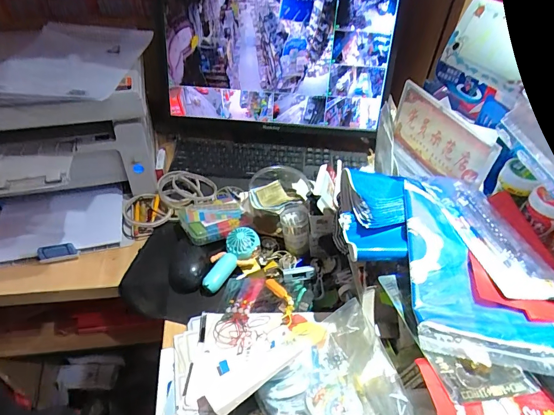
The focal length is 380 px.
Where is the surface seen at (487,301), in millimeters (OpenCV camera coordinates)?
(217, 97, 387)

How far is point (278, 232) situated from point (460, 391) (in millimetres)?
417

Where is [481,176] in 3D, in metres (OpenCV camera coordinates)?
(0.294, -0.045, 0.540)

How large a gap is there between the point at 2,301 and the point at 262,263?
1.375ft

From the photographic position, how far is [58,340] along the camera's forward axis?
0.769 meters

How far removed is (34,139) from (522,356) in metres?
0.728

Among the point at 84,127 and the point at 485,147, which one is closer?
the point at 485,147

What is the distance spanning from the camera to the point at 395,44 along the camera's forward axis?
746mm

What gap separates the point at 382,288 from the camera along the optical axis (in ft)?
1.437

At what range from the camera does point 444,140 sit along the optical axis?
585mm

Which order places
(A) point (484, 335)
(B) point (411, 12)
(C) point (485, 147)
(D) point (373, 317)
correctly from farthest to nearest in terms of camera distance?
(B) point (411, 12) → (C) point (485, 147) → (D) point (373, 317) → (A) point (484, 335)

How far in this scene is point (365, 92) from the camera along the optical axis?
2.616 feet

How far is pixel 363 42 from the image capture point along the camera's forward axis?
2.469 ft

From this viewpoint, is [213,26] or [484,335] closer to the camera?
[484,335]

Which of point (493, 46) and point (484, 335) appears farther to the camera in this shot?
point (493, 46)

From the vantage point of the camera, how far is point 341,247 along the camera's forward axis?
0.550 metres

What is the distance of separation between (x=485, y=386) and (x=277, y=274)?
12.93 inches

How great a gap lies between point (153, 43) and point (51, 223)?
0.372m

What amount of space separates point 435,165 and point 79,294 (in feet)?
2.034

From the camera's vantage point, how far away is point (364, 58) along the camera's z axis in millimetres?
766

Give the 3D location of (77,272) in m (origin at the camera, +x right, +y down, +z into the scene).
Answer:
(-0.331, 0.108, 0.622)

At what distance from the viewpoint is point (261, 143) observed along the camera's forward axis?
85.6cm

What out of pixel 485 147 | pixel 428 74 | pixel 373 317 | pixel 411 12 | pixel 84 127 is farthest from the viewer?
pixel 428 74
